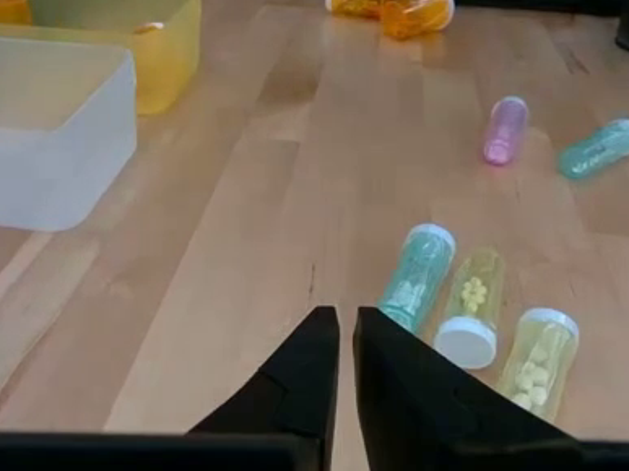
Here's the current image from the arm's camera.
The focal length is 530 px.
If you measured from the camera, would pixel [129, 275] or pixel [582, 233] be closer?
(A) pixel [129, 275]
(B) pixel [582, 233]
A
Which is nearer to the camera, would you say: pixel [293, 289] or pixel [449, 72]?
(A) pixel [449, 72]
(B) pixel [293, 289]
B
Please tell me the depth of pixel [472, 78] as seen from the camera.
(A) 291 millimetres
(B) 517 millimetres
B
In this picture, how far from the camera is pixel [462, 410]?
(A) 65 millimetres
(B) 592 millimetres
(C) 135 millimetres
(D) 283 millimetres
A
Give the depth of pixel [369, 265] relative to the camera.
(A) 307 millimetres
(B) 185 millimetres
A
